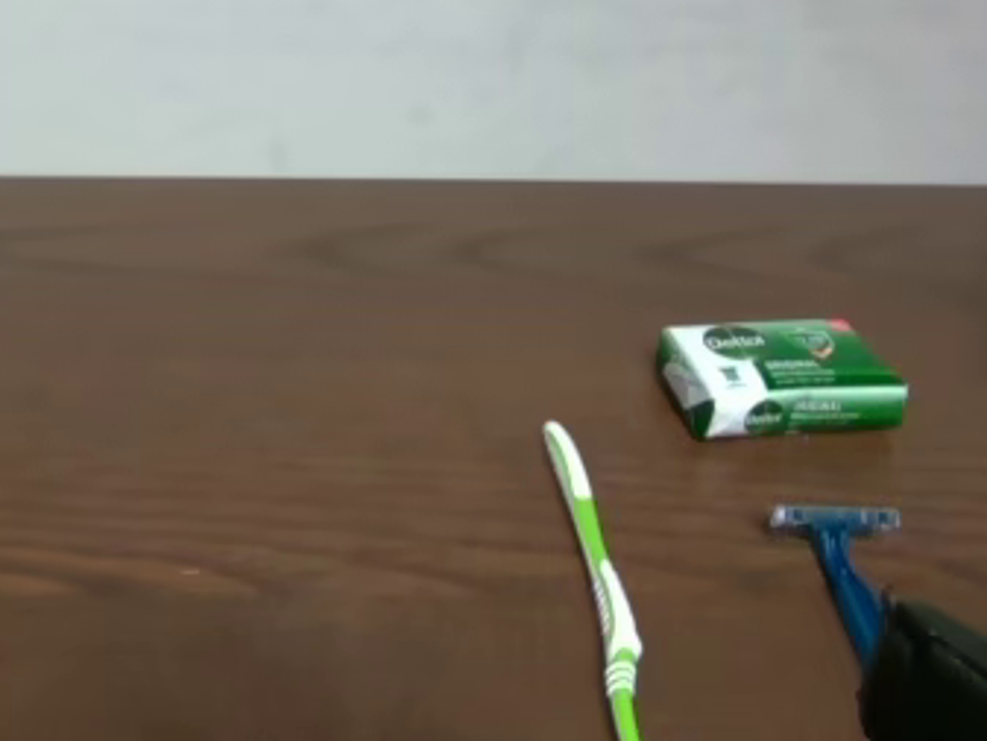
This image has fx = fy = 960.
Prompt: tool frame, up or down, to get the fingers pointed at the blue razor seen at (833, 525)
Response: down

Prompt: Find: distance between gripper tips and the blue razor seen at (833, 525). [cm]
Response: 29.3 cm

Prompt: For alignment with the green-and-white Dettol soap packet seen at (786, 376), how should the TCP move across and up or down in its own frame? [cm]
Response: right: 15.9 cm; down: 11.8 cm

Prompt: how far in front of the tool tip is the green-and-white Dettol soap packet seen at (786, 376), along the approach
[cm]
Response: 26.6 cm

